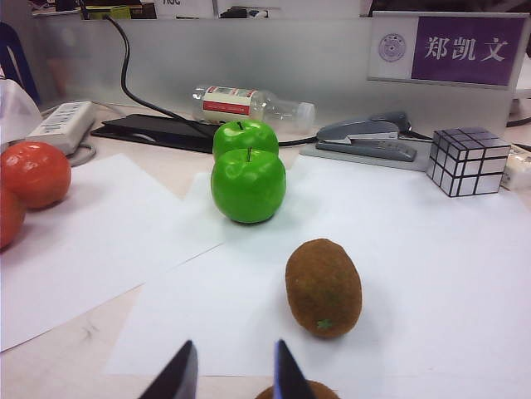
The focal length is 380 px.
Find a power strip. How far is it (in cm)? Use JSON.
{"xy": [62, 125], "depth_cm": 58.2}
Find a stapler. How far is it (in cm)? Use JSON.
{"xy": [365, 137], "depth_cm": 51.5}
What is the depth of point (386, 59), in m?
0.532
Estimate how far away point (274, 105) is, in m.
0.600
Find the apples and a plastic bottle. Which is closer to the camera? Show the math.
Apples: at (247, 185), depth ≈ 36.2 cm
Plastic bottle: at (250, 103), depth ≈ 59.5 cm
Comparison: 36.2 < 59.5
Closer to the camera: apples
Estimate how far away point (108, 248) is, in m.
0.376
